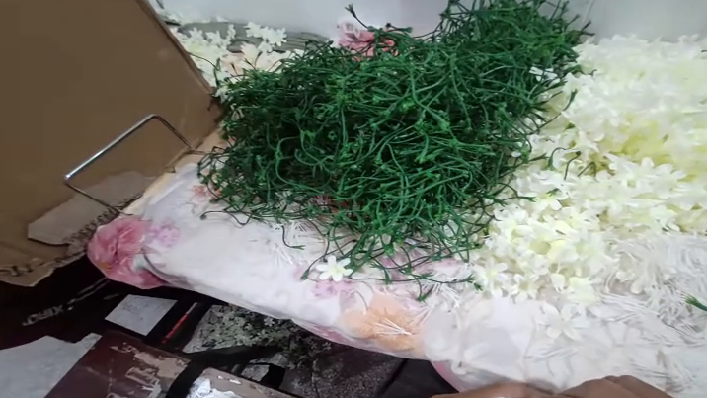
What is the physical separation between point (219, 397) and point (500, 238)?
1.774 feet

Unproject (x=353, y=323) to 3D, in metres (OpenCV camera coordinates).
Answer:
(0.001, 0.134, 0.239)

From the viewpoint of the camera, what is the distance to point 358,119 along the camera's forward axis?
29.9 centimetres

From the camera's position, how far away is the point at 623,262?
21.7cm

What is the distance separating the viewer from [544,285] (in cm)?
22.9

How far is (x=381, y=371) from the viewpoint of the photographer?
860mm

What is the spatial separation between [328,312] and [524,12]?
0.43 metres

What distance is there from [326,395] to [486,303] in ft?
3.14

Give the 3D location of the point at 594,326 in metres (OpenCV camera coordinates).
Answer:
(0.177, 0.122, 0.198)

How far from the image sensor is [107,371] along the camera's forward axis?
541 mm

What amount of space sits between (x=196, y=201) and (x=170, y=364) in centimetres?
42.5

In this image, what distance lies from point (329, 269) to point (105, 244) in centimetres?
25.5

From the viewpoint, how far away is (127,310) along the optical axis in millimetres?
1266

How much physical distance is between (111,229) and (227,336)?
0.77 m

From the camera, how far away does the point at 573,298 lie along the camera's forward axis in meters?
0.21

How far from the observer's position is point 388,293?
0.829 ft

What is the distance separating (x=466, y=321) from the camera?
0.717 ft

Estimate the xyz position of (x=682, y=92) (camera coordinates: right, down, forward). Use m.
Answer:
(0.239, -0.102, 0.221)
